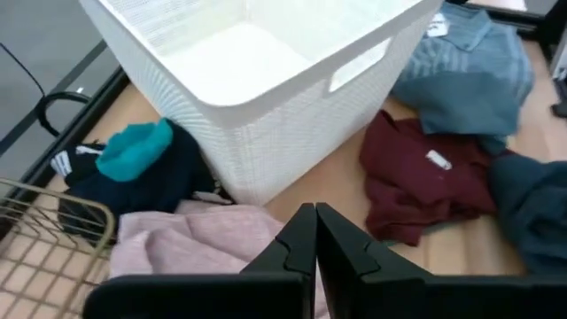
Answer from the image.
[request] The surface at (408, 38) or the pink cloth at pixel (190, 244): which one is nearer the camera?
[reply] the pink cloth at pixel (190, 244)
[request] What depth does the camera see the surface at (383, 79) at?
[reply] 33.0 cm
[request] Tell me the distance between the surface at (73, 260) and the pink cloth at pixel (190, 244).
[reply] 18.6 cm
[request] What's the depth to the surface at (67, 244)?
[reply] 33.9 cm
